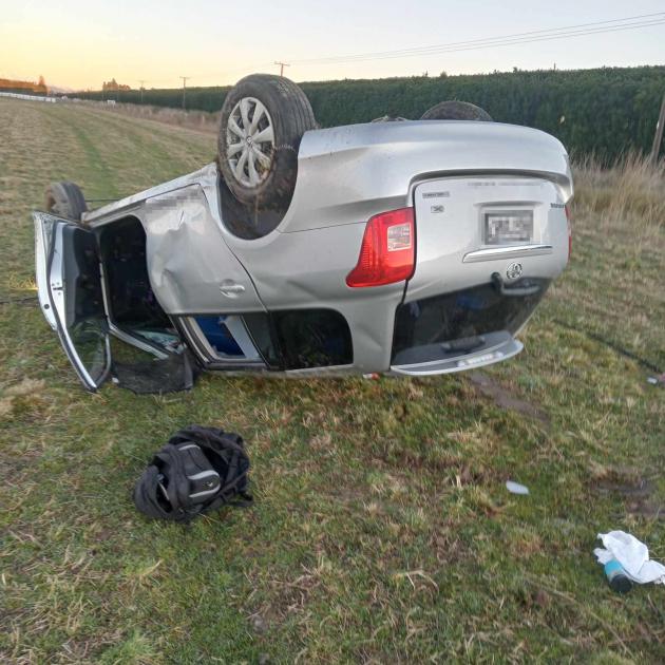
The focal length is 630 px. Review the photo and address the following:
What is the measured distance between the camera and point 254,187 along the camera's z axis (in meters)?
2.94

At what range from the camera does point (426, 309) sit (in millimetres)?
2764

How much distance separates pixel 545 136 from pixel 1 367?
10.9 ft

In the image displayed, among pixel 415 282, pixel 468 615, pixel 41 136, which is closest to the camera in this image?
pixel 468 615

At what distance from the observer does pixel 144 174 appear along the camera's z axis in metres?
12.8

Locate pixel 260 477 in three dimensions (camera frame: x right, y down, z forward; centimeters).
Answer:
(-33, 66, 286)

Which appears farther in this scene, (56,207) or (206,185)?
(56,207)

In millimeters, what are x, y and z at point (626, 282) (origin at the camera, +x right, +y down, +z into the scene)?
(3196, -545, 6824)

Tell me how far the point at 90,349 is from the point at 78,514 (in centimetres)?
132

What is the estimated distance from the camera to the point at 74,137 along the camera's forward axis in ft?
62.4

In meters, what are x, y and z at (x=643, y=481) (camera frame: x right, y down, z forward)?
(1.50, 0.72, 3.03)

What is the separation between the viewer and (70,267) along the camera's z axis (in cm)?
363

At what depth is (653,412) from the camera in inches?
149

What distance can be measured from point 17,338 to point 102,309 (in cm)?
72

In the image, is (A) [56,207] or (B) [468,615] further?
(A) [56,207]

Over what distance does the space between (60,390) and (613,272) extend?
239 inches

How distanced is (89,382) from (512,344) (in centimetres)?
222

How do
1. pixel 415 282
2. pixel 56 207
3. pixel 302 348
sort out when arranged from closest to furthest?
pixel 415 282 → pixel 302 348 → pixel 56 207

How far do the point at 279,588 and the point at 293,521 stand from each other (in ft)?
1.18

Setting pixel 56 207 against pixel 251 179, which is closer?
pixel 251 179

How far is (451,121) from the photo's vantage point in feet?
8.98

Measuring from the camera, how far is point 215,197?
3.18m

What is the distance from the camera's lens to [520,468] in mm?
3078
